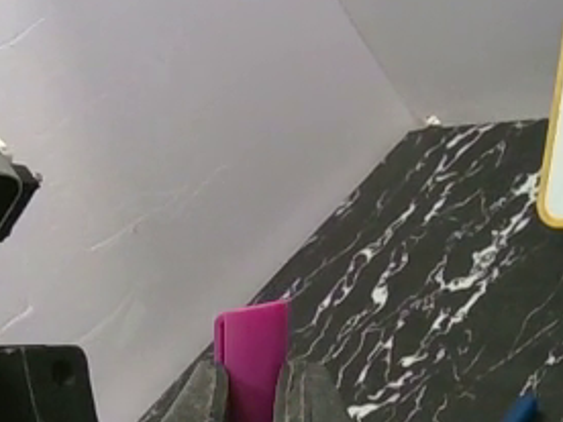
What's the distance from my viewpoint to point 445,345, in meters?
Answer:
about 0.551 meters
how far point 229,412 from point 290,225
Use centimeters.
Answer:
about 73.7 centimeters
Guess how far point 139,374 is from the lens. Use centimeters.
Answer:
about 77.5 centimeters
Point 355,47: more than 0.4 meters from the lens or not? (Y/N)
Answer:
Y
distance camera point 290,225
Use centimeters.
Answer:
about 85.4 centimeters
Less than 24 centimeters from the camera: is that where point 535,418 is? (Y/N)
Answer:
N
